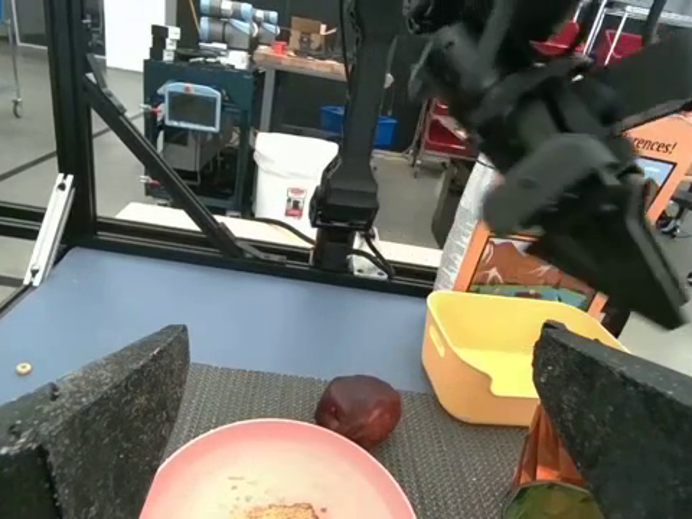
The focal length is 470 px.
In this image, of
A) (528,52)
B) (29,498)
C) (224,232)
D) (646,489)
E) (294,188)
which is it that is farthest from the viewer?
(294,188)

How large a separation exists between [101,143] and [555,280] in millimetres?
3543

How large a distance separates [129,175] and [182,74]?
83.4 cm

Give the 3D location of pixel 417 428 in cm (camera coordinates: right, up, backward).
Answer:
(6.7, -16.2, -45.0)

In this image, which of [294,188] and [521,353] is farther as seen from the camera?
[294,188]

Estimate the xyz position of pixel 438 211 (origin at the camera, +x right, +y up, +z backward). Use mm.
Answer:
(627, 330, -3251)

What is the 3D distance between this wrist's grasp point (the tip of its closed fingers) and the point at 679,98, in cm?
22.7

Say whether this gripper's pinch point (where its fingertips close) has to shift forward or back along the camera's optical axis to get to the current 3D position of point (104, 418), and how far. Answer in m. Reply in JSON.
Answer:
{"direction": "back", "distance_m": 0.040}

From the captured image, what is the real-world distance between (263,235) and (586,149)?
0.59m

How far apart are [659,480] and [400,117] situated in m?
4.17

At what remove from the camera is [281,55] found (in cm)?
253.4

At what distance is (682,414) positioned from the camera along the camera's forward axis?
0.231ft

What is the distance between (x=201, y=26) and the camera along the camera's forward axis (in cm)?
239.7

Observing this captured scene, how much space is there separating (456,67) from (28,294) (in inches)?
20.03

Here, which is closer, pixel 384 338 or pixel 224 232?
pixel 384 338

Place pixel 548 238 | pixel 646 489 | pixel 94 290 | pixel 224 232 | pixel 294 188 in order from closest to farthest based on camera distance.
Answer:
pixel 646 489
pixel 548 238
pixel 94 290
pixel 224 232
pixel 294 188

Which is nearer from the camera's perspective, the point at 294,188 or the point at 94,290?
the point at 94,290

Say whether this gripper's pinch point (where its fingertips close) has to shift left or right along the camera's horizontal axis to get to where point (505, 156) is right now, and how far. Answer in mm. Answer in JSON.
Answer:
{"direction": "right", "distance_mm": 87}

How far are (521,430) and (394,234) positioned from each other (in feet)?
8.29

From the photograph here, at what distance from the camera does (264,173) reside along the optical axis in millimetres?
2290

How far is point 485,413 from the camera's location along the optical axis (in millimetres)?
455

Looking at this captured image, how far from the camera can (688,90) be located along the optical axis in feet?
0.77

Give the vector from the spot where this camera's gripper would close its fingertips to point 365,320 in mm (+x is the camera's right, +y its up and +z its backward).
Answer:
(21, -59, -486)

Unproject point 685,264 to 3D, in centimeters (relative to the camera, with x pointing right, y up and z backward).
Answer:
(237.0, -3.6, -342.6)

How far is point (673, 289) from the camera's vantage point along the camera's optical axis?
230mm

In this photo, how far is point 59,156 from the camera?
1.842 ft

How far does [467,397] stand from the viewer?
447mm
